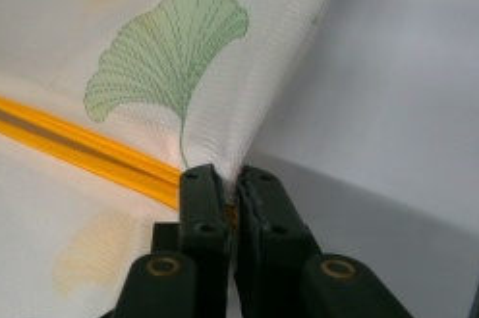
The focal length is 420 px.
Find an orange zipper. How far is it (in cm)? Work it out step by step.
Location: (66, 141)
Opposite edges: (49, 153), (63, 120)
Size in the image = sqrt((63 - 49)**2 + (153 - 120)**2) = 36 px
True size ~ 1.3 cm
Distance = focal length * true size / size in the image = 420 * 1.3 / 36 = 15.2 cm
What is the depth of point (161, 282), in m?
0.062
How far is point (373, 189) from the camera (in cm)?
10.3
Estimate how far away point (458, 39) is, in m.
0.104
